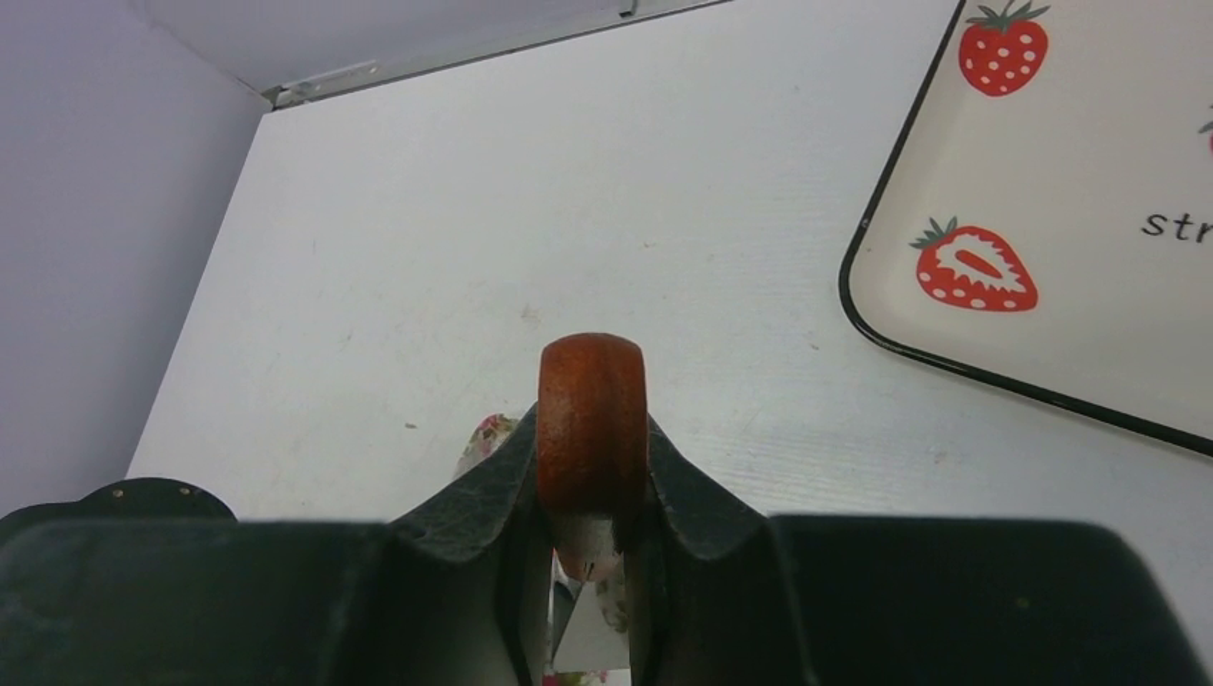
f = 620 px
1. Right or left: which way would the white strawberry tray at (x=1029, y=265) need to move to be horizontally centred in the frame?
left
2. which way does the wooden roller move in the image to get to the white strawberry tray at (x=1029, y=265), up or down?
up
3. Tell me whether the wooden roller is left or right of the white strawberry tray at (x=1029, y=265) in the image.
left
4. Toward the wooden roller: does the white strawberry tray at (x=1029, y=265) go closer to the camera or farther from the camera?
closer
